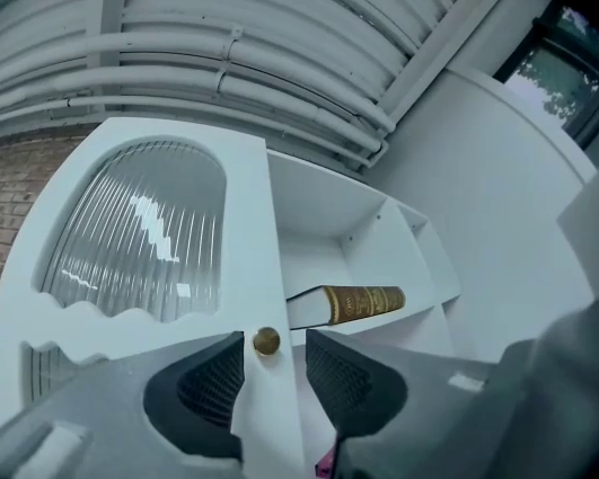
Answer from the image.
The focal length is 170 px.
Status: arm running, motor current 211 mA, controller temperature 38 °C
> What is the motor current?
The motor current is 211 mA.
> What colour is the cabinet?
The cabinet is white.
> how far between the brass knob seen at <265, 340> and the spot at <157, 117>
1.162 m
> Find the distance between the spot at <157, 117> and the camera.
0.627 m
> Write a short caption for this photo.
A robot gripper reaches toward the knob of a white cabinet door with ribbed glass.
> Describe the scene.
A gripper with dark, textured fingertips is close to a round knob on a white cabinet door with ribbed glass panels. Beside the door, a thick brown book with gold decoration lies on an open shelf. Pipes run along the white ceiling, with some brickwork at the left and a window at the upper right.
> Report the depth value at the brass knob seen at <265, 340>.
0.110 m
